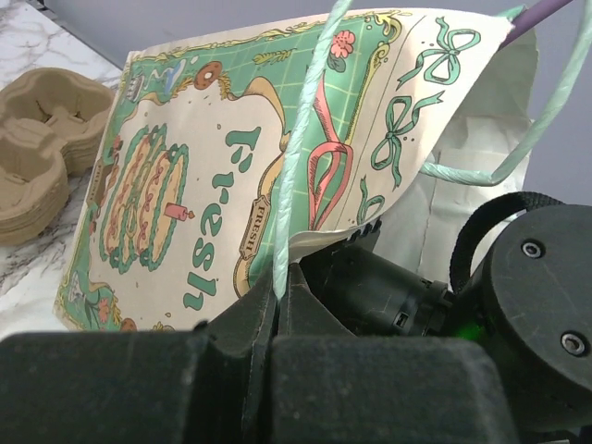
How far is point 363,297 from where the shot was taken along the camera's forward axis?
6.69 inches

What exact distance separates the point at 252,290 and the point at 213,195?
0.081 m

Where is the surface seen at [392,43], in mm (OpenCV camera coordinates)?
(37, -72, 142)

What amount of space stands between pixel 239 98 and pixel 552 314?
15.7cm

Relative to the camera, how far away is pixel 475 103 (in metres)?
0.196

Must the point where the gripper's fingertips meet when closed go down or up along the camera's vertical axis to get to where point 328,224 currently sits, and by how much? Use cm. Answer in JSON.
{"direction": "up", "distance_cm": 2.0}

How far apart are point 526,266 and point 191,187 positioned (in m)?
0.154

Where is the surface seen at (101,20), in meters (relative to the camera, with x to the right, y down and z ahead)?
(-0.331, -0.345, 0.600)

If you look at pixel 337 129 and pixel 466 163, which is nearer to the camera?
pixel 337 129

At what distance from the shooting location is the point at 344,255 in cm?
17.5

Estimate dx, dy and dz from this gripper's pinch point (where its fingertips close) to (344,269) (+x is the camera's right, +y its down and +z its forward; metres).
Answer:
(0.028, 0.002, 0.024)

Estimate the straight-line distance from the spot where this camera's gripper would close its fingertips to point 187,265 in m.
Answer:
0.059

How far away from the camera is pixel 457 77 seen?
0.126 metres

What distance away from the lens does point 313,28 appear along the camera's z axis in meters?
0.165

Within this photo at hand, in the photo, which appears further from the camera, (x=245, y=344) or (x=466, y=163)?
(x=466, y=163)

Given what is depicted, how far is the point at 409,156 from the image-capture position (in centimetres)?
12.9

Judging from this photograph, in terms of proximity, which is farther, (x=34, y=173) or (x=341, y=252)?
(x=34, y=173)

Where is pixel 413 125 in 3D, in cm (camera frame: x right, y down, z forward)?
(4.1, -3.7, 13.0)

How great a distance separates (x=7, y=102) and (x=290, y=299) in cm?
43.6

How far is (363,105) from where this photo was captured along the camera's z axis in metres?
0.143

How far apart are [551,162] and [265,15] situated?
1.364 feet

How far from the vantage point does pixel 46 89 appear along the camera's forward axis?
1.369 ft

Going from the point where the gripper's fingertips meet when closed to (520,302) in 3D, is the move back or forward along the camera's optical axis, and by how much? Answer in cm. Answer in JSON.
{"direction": "back", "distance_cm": 5.3}

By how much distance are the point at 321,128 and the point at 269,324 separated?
8.6 centimetres

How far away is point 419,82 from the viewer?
0.433 ft

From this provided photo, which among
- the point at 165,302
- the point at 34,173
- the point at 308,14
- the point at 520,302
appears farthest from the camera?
the point at 308,14

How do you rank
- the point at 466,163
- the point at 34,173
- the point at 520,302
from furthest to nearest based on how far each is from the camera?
1. the point at 34,173
2. the point at 466,163
3. the point at 520,302
